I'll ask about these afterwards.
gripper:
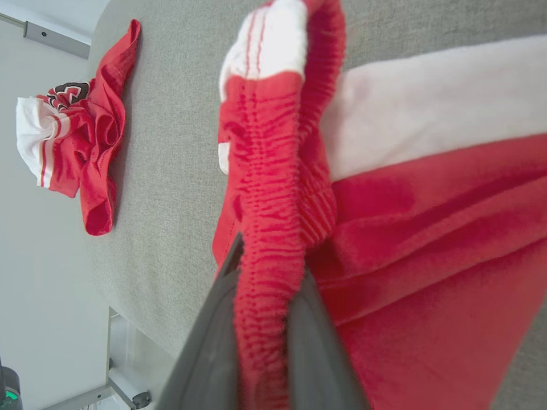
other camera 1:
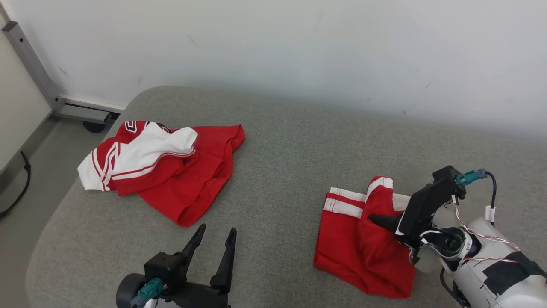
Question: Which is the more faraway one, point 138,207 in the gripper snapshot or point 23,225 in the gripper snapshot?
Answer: point 23,225 in the gripper snapshot

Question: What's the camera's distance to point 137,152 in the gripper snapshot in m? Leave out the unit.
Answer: 0.28

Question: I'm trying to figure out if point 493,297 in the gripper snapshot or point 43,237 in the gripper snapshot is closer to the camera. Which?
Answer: point 493,297 in the gripper snapshot

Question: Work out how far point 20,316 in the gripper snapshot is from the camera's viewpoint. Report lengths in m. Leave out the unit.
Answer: 0.80

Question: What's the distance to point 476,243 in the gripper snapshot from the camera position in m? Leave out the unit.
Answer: 0.10

